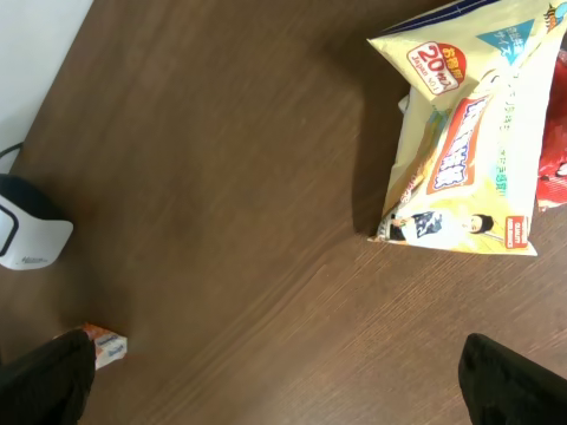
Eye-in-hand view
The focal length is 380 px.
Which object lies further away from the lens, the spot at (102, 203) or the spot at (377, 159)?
the spot at (102, 203)
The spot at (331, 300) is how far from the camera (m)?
~0.399m
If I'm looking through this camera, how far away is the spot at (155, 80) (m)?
~0.444m
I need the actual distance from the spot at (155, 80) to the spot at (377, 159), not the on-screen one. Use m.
~0.272m
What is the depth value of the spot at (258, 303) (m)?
~0.428m
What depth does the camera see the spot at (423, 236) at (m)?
~0.325m
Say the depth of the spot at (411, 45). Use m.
~0.256m
